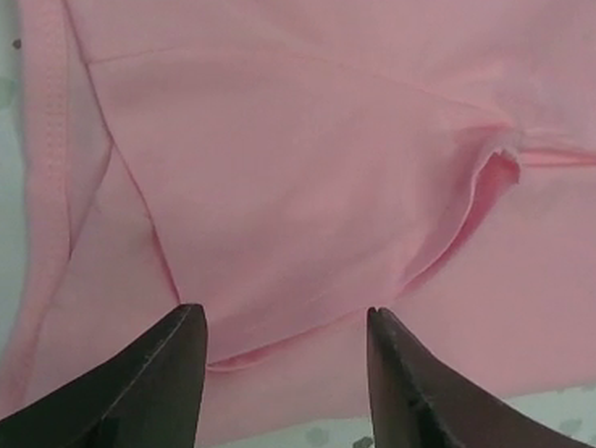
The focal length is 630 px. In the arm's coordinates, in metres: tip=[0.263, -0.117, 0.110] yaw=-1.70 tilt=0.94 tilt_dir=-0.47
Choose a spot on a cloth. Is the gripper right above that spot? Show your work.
Cloth: at (317, 104)
Going straight down, the gripper lands at: (185, 283)
Offset right in the picture ≈ 0.055 m
Offset up in the picture ≈ 0.073 m
Picture right, in the arm's axes = (cos(yaw), sin(yaw)) = (cos(-1.70), sin(-1.70)) = (-0.129, -0.992)
Picture up, in the arm's axes = (-sin(yaw), cos(yaw)) = (0.992, -0.129)
Move = offset right × picture right + offset up × picture up = 0.055 × (-0.129, -0.992) + 0.073 × (0.992, -0.129) = (0.065, -0.064) m
Target = tip + move = (0.263, -0.117) + (0.065, -0.064) = (0.328, -0.181) m
Length of the move = √(0.065² + (-0.064)²) = 0.091 m
Lined up (within 0.02 m)? 0.091 ≥ 0.02, so no
